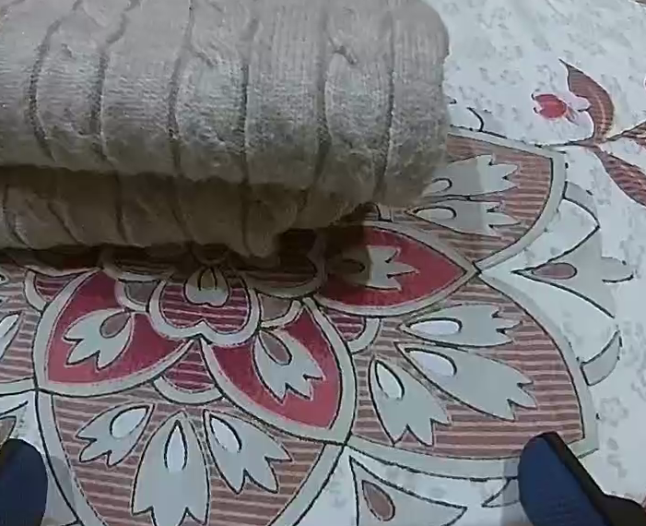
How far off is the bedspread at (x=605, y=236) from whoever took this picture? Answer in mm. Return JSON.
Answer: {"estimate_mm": 158}
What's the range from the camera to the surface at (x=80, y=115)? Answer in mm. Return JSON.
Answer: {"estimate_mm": 101}
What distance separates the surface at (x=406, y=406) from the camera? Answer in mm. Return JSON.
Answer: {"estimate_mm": 130}
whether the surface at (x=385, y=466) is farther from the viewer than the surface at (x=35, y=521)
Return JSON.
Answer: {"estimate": true}
